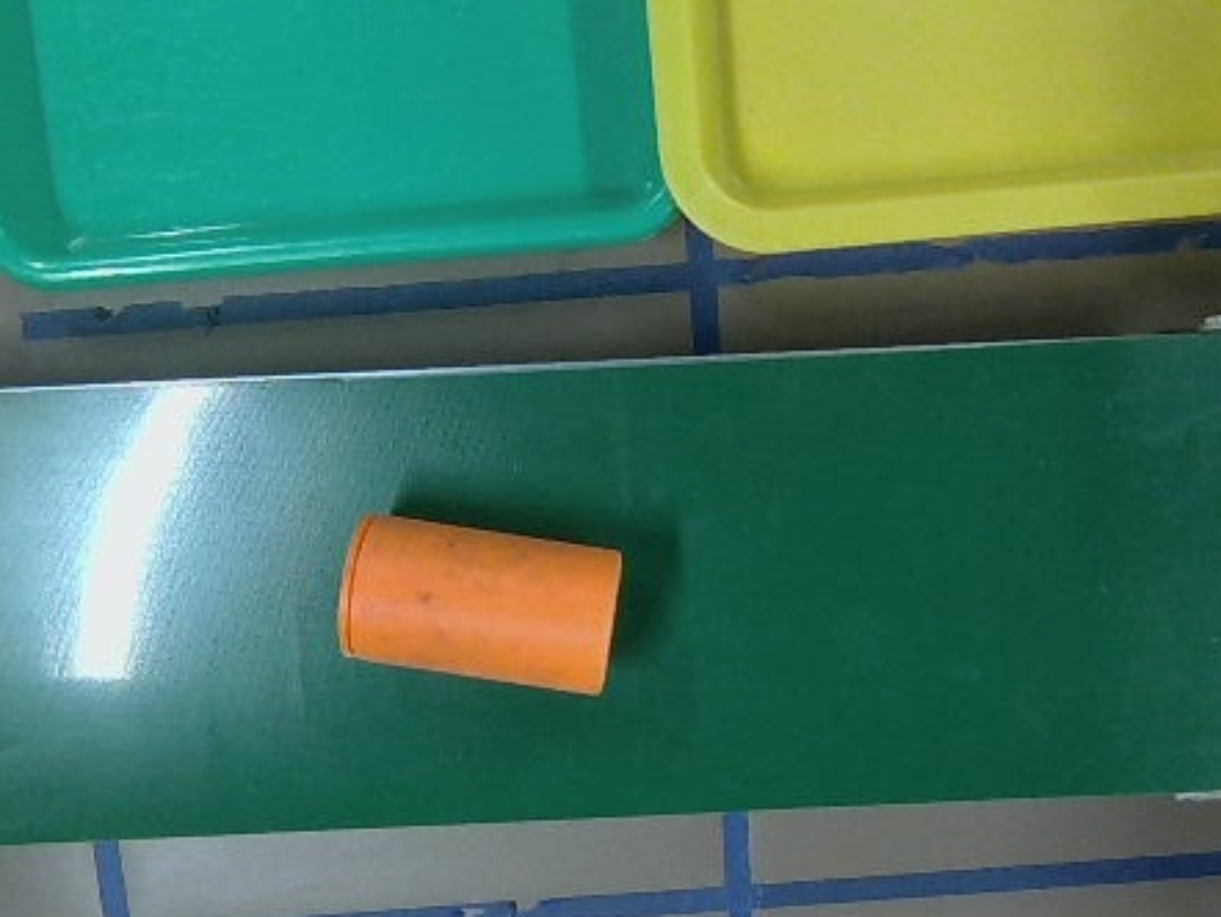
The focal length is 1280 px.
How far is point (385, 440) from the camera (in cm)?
40.8
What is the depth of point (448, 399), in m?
0.406
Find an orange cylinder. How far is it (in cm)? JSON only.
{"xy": [435, 597], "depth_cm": 38.7}
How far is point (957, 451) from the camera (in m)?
0.407
